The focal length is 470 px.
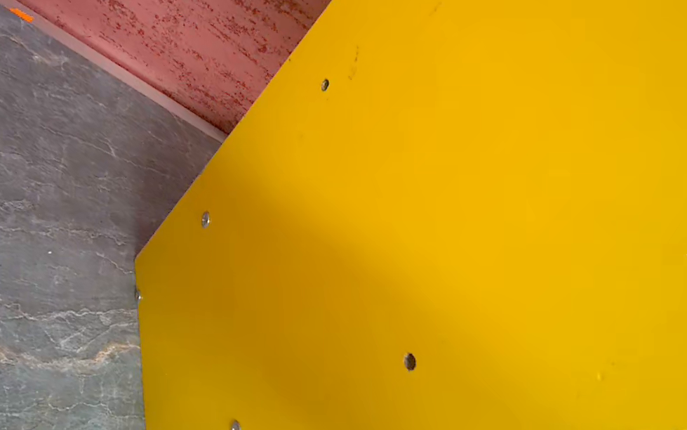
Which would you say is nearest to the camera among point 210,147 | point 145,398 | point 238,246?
point 238,246

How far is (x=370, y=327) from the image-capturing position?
20.0 centimetres

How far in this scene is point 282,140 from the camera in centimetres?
26.0

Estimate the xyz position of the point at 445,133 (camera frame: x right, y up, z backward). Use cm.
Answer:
(3.6, 2.8, -18.4)

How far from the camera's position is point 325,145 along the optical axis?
233 millimetres

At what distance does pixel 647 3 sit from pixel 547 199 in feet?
0.179

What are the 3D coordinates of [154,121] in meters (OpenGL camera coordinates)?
(-0.212, 0.097, -0.502)

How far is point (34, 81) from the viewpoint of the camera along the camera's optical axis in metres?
0.422

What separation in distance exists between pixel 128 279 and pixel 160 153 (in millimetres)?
145

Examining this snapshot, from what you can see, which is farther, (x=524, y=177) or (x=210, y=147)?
(x=210, y=147)

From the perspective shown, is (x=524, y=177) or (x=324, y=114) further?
(x=324, y=114)

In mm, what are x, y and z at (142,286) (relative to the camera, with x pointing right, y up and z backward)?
(-177, -58, -393)

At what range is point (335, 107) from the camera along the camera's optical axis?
9.09 inches

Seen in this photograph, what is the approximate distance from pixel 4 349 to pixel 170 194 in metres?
0.207

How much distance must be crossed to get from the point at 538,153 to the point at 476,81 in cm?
3.5

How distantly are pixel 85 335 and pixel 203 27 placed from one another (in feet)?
1.037

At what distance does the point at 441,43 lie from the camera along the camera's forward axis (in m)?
0.189

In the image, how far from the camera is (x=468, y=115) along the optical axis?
177mm

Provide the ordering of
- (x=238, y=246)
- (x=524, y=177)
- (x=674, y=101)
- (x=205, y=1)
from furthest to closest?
(x=205, y=1) > (x=238, y=246) > (x=524, y=177) > (x=674, y=101)

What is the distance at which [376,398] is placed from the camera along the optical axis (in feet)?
0.636

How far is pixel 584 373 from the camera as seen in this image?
5.62 inches

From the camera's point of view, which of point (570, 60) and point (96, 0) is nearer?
point (570, 60)
